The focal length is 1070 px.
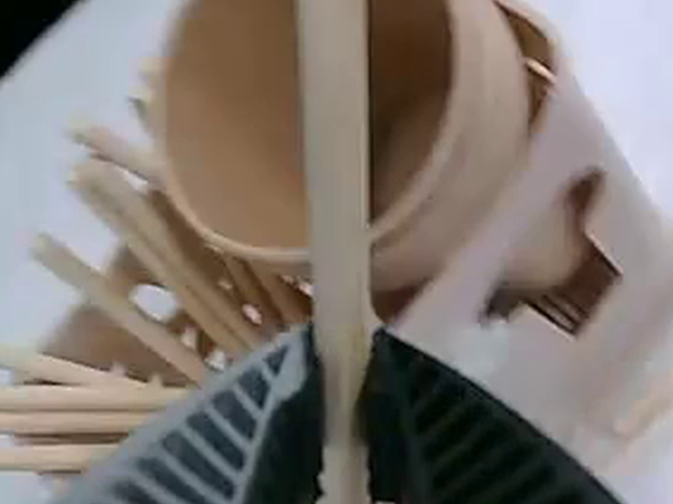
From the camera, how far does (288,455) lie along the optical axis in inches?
4.57

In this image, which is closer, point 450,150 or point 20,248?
point 450,150

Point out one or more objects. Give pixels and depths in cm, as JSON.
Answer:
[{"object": "basket held paper cups", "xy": [229, 103], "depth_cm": 24.5}]

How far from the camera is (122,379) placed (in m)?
0.265

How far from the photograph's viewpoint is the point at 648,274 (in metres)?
0.324

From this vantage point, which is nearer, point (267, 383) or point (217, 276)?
point (267, 383)

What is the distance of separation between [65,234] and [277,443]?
377mm

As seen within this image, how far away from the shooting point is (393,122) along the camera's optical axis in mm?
264

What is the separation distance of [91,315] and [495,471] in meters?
0.175

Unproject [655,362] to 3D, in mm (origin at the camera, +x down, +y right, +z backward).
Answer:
(35, 101, -338)

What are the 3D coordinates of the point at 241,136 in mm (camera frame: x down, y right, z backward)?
(-27, -22, -247)

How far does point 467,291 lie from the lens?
23.7 centimetres

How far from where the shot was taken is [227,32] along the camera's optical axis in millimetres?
239

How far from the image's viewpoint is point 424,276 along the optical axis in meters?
0.223

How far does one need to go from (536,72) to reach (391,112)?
0.052m

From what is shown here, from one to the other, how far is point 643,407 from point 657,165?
0.261 ft

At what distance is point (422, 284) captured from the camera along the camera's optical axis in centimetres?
22.7

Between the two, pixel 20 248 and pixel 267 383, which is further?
pixel 20 248
